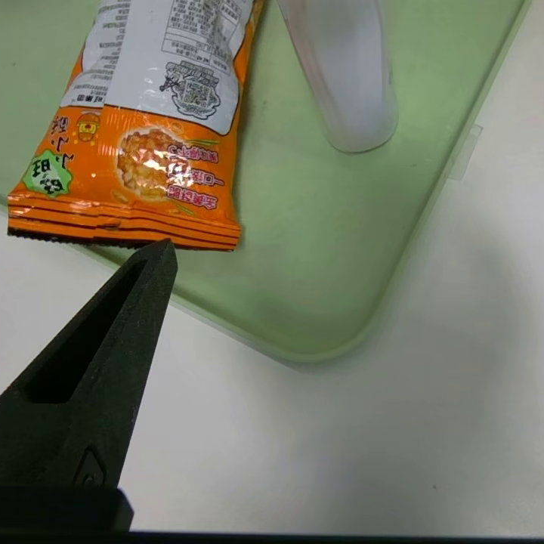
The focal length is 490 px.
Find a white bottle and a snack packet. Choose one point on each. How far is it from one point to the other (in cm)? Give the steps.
White bottle: at (336, 32), depth ≈ 16.5 cm
Snack packet: at (125, 182), depth ≈ 22.2 cm
Offset across the image ≈ 10.2 cm
Depth offset = 22.2 - 16.5 = 5.7 cm
Total distance = sqrt(offset across the image^2 + depth offset^2) = sqrt(10.2^2 + 5.7^2) = 11.7 cm
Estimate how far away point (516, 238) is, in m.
0.22
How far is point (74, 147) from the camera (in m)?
0.22
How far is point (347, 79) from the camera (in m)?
0.19
